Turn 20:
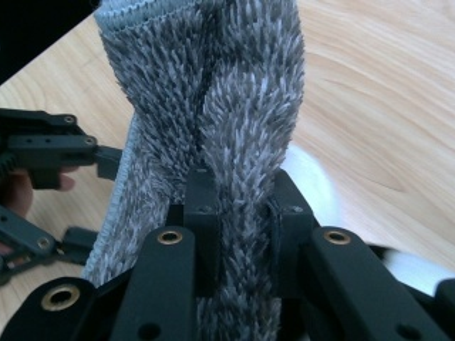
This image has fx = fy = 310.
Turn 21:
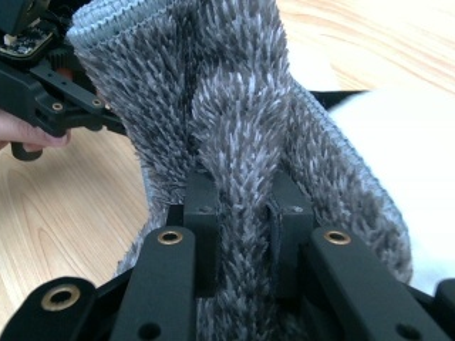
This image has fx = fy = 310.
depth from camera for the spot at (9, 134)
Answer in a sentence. Relative to the camera, the spot at (9, 134) sits at a depth of 194 millimeters.
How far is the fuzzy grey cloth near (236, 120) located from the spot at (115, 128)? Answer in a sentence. The fuzzy grey cloth near (236, 120) and the spot at (115, 128) are 124 millimeters apart.
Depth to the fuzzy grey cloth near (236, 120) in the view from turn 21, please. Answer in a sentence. The range from the camera to the fuzzy grey cloth near (236, 120) in the view from turn 21 is 85 millimeters.
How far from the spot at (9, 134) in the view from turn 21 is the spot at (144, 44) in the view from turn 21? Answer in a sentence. The real-world distance between the spot at (144, 44) in the view from turn 21 and the spot at (9, 134) in the view from turn 21 is approximately 164 millimeters.
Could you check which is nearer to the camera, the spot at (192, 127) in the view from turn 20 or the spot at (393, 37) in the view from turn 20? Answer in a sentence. Between the spot at (192, 127) in the view from turn 20 and the spot at (393, 37) in the view from turn 20, the one closer to the camera is the spot at (192, 127) in the view from turn 20.
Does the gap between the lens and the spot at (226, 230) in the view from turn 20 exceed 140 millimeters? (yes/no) no
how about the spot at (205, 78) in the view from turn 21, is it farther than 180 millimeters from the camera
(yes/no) no
